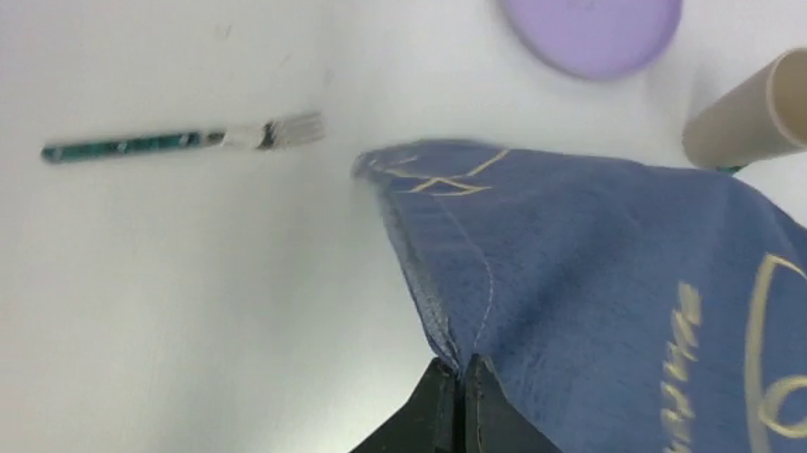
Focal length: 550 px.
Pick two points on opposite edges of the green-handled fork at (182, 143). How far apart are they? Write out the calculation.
Actual size: about 21.8 cm
Endpoints: (47, 160), (323, 127)
Apparent size = sqrt((323 - 47)^2 + (160 - 127)^2) = 278 px
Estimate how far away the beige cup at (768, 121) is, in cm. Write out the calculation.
Actual size: about 7.3 cm
Endpoints: (743, 84), (789, 153)
Apparent size = sqrt((789 - 743)^2 + (153 - 84)^2) = 83 px
Distance from the camera = focal length * actual size / apparent size = 550 * 7.3 / 83 = 48.4 cm
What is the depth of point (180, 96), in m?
0.46
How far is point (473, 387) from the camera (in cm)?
11.4
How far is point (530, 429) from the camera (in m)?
0.09
